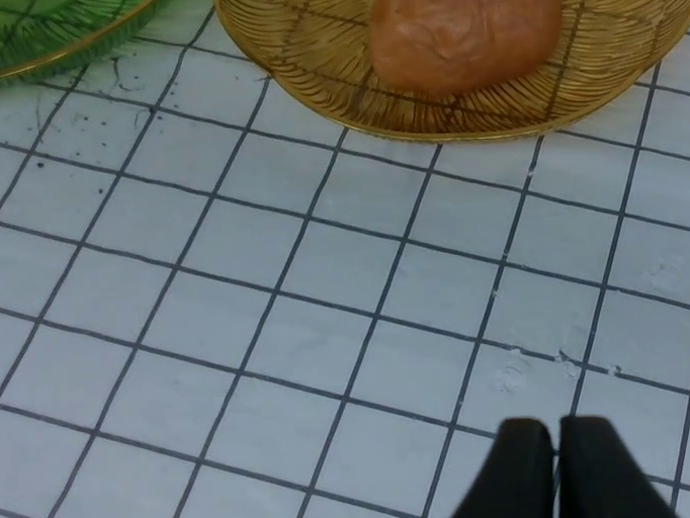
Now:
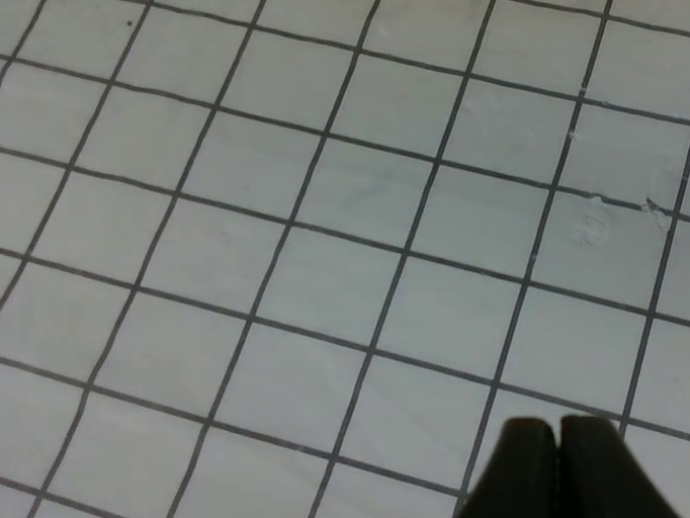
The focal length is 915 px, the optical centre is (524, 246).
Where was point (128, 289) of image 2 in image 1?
[88, 434]
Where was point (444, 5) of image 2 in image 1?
[385, 180]
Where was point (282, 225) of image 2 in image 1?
[233, 374]
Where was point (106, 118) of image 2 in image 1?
[75, 276]
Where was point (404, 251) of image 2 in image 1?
[343, 398]
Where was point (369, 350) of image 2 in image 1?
[309, 490]
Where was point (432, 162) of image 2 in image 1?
[371, 317]
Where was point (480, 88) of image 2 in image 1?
[415, 252]
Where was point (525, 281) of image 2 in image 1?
[452, 425]
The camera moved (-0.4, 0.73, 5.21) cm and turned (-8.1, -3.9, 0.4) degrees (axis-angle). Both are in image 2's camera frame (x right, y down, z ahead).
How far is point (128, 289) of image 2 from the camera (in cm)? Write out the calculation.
Same point in image 1: (88, 434)
Lens distortion: small
With the camera's turn undone = (88, 434) rotated by (8.1, 3.9, -0.4) degrees = (170, 301)
Disparity in x = 170 - 128 = 42 px
Pixels from centre = 170 - 524 = -354 px
Depth = (focal length · move right - pixels from centre · move ahead) / disparity = (915 · (-0.4) - (-354) · 5.21) / 42 = (-366 - (-1844.34)) / 42 = 1478.34 / 42 = 35.2 cm
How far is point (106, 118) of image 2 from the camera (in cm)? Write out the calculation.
Same point in image 1: (75, 276)
Lens distortion: small
With the camera's turn undone = (75, 276) rotated by (8.1, 3.9, -0.4) degrees = (148, 150)
Disparity in x = 148 - 106 = 42 px
Pixels from centre = 148 - 524 = -376 px
Depth = (focal length · move right - pixels from centre · move ahead) / disparity = (915 · (-0.4) - (-376) · 5.21) / 42 = (-366 - (-1958.96)) / 42 = 1592.96 / 42 = 37.9 cm
